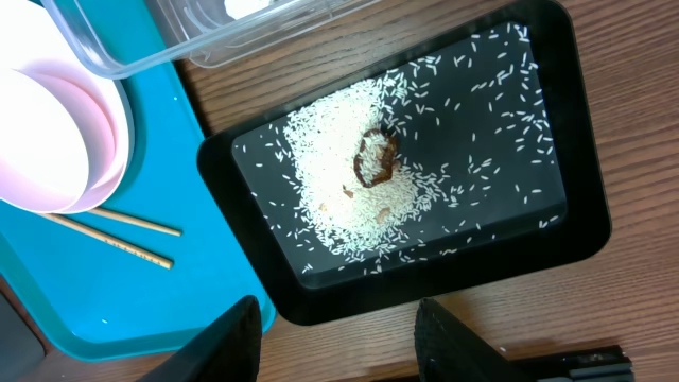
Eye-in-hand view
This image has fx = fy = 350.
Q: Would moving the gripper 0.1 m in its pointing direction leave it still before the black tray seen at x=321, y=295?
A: yes
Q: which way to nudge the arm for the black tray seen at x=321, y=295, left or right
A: left
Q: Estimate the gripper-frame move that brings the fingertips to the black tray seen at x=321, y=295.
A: left 0.015 m, down 0.162 m, forward 0.191 m
